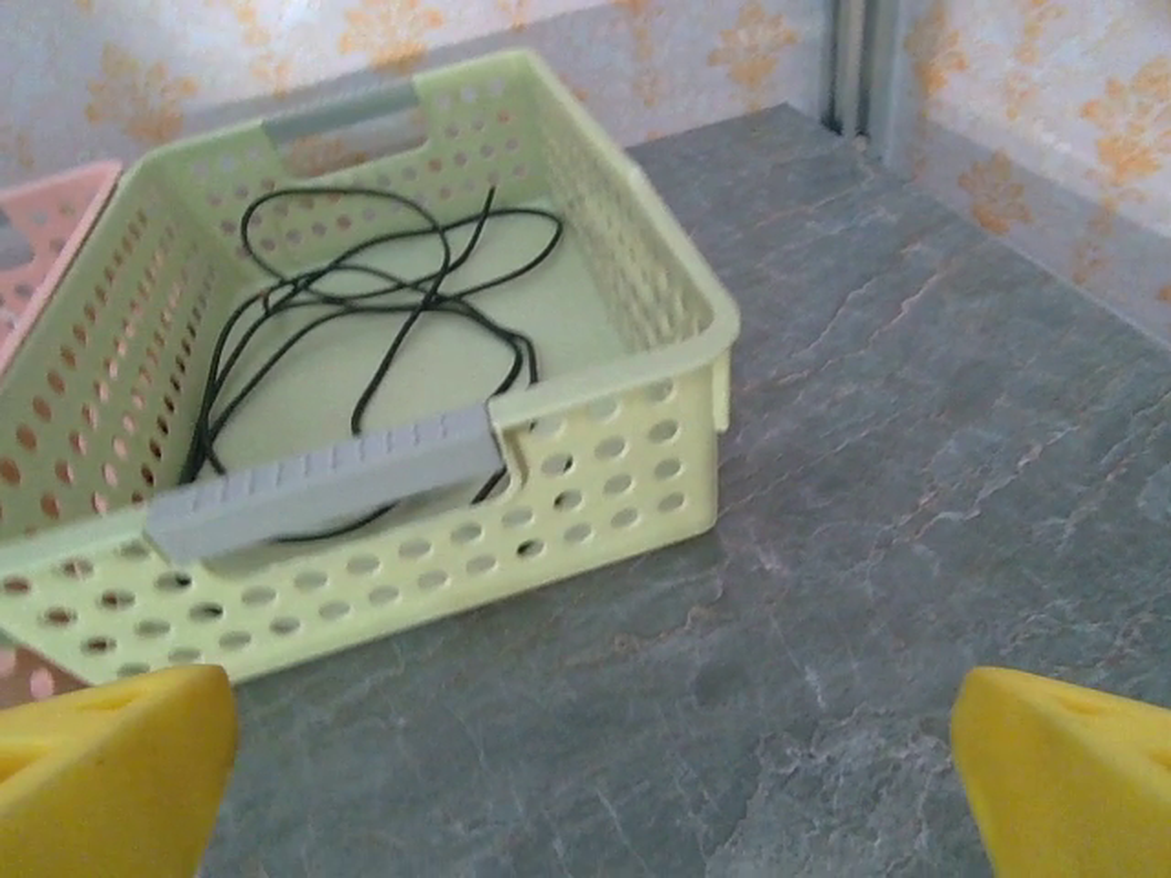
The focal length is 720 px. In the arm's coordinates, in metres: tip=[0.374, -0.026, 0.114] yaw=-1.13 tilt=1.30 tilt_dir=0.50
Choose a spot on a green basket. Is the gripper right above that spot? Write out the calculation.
Green basket: pixel (132, 575)
Spot straight below the gripper: below the picture
Gap right in the picture ≈ -0.121 m
Gap up in the picture ≈ 0.059 m
Picture right, in the arm's axes = (cos(yaw), sin(yaw)) = (cos(-1.13), sin(-1.13)) = (0.427, -0.904)
Picture up, in the arm's axes = (-sin(yaw), cos(yaw)) = (0.904, 0.427)
Move = gap right × picture right + gap up × picture up = -0.121 × (0.427, -0.904) + 0.059 × (0.904, 0.427) = (0.002, 0.135) m
New position = tip + move = (0.374, -0.026) + (0.002, 0.135) = (0.376, 0.109) m
Length of the move = √(0.002² + 0.135²) = 0.135 m
Lined up (within 0.02 m)? 0.135 ≥ 0.02, so no
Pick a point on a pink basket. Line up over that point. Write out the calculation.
Pink basket: pixel (50, 214)
Spot straight below the gripper: below the picture
Gap right in the picture ≈ -0.280 m
Gap up in the picture ≈ 0.291 m
Picture right, in the arm's axes = (cos(yaw), sin(yaw)) = (cos(-1.13), sin(-1.13)) = (0.427, -0.904)
Picture up, in the arm's axes = (-sin(yaw), cos(yaw)) = (0.904, 0.427)
Move = gap right × picture right + gap up × picture up = -0.280 × (0.427, -0.904) + 0.291 × (0.904, 0.427) = (0.144, 0.377) m
New position = tip + move = (0.374, -0.026) + (0.144, 0.377) = (0.518, 0.351) m
Length of the move = √(0.144² + 0.377²) = 0.404 m
Lined up before the move (within 0.02 m)? 0.404 ≥ 0.02, so no
